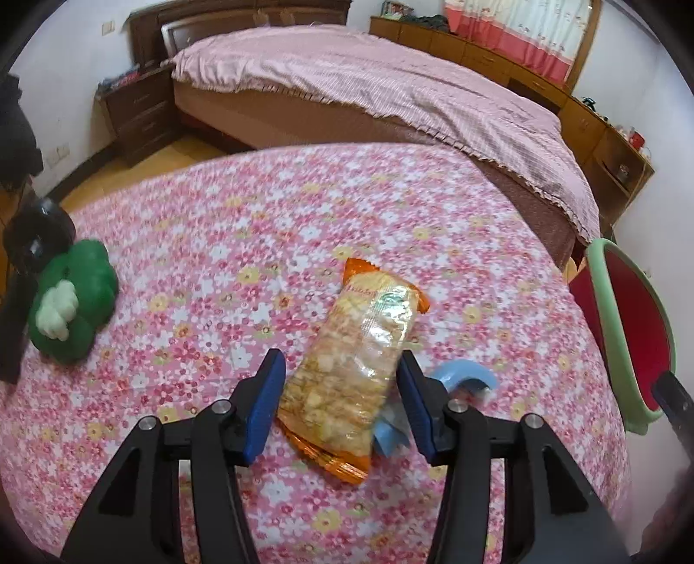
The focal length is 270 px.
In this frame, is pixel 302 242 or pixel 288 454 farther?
pixel 302 242

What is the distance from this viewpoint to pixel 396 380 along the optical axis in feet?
0.341

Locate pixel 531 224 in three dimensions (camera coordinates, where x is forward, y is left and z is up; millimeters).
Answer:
(515, -452, 151)

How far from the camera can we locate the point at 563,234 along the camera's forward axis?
0.475m

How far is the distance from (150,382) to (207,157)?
1335mm

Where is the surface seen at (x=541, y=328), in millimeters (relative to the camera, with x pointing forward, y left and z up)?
(151, -142, -30)

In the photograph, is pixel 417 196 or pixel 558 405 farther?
pixel 417 196

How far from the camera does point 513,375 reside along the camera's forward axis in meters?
0.133

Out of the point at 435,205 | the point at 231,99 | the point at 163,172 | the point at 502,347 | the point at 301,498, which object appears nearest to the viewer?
the point at 301,498

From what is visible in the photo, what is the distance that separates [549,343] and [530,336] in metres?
0.020

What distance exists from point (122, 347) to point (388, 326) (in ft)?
0.494

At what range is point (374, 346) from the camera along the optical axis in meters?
0.107

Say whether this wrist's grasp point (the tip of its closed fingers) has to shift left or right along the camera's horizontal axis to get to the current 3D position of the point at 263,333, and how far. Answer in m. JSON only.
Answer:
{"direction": "left", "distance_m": 0.042}

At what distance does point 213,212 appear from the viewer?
172 mm

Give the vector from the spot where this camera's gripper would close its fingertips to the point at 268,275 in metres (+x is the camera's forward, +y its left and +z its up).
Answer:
(0.021, 0.044, 0.042)

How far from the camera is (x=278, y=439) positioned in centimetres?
10.5

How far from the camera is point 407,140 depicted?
1.897 ft

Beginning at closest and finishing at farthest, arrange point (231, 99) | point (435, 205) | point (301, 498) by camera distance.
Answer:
point (301, 498)
point (435, 205)
point (231, 99)

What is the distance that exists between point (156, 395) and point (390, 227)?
7.13 inches

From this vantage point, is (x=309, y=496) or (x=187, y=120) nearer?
(x=309, y=496)

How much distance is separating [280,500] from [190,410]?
60mm

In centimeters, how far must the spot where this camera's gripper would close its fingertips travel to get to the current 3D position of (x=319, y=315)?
2.6

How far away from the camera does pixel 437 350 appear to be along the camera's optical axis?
0.451ft

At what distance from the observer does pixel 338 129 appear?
66.6 centimetres

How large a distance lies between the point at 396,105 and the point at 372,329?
696mm

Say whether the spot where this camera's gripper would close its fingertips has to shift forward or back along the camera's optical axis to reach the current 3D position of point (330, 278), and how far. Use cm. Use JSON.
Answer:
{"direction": "forward", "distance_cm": 2.5}

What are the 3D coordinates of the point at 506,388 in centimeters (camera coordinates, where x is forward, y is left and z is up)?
(12.9, -9.6, -6.0)
